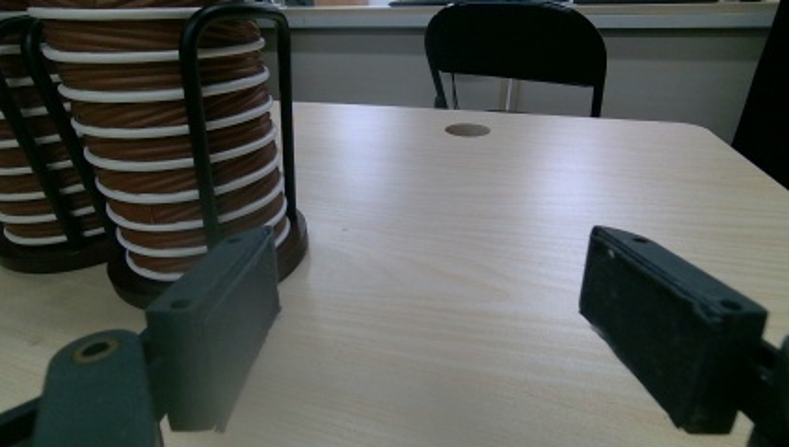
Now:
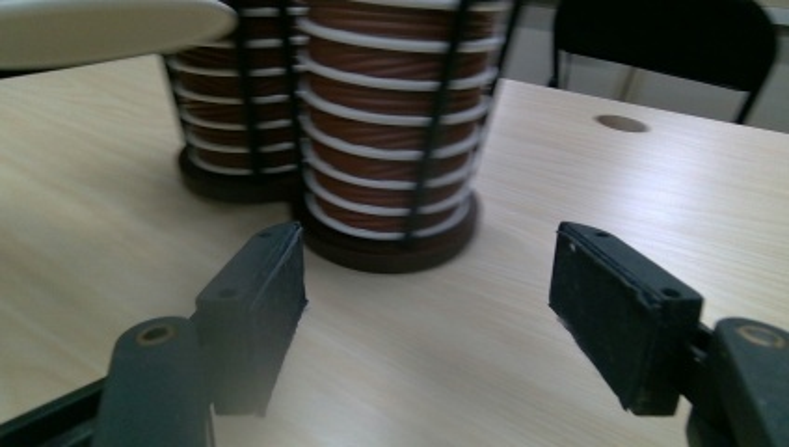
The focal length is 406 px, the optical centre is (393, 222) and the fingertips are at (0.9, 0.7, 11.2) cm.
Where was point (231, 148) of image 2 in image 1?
[39, 217]
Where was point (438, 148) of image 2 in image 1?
[222, 183]
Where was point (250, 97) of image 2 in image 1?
[43, 165]
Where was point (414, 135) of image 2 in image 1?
[187, 175]
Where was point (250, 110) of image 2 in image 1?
[46, 177]
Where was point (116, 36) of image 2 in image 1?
out of view
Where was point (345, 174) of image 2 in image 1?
[140, 223]
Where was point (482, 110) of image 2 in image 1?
[266, 140]
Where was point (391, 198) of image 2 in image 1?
[188, 238]
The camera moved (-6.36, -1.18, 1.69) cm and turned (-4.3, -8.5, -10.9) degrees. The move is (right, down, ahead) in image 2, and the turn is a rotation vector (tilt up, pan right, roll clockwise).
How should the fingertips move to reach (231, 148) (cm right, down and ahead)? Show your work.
Same point in image 1: (39, 217)
Lens distortion: small
With the camera's turn undone = (39, 217) rotated by (4.3, 8.5, 10.9) degrees = (140, 134)
Shift in x = 140 - 231 = -91 px
Pixels from centre = 140 - 393 = -253 px
Depth = (focal length * move right - pixels from centre * move ahead) / shift = (406 * (-6.36) - (-253) * 1.69) / (-91) = (-2582.16 - (-427.57)) / (-91) = -2154.59 / (-91) = 23.7 cm
Right of the camera = (x - centre x) * depth / focal length = (231 - 393) * 23.7 / 406 = -9.5 cm
Down from the camera = (y - centre y) * depth / focal length = (148 - 222) * 23.7 / 406 = -4.3 cm
From the fingertips = (right, down, depth) - fingertips = (-9.5, -4.3, 23.7) - (0.9, 0.7, 11.2) = (-10.4, -5.0, 12.5) cm
Would the fingertips close on that exact spot? no
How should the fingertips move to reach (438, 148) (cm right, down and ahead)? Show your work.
Same point in image 1: (222, 183)
Lens distortion: small
With the camera's turn undone = (222, 183) rotated by (4.3, 8.5, 10.9) degrees = (300, 130)
Shift in x = 300 - 438 = -138 px
Pixels from centre = 300 - 393 = -93 px
Depth = (focal length * move right - pixels from centre * move ahead) / shift = (406 * (-6.36) - (-93) * 1.69) / (-138) = (-2582.16 - (-157.17)) / (-138) = -2424.99 / (-138) = 17.6 cm
Right of the camera = (x - centre x) * depth / focal length = (438 - 393) * 17.6 / 406 = 2.0 cm
Down from the camera = (y - centre y) * depth / focal length = (148 - 222) * 17.6 / 406 = -3.2 cm
From the fingertips = (right, down, depth) - fingertips = (2.0, -3.2, 17.6) - (0.9, 0.7, 11.2) = (1.1, -3.9, 6.4) cm
Would the fingertips close on that exact spot? no
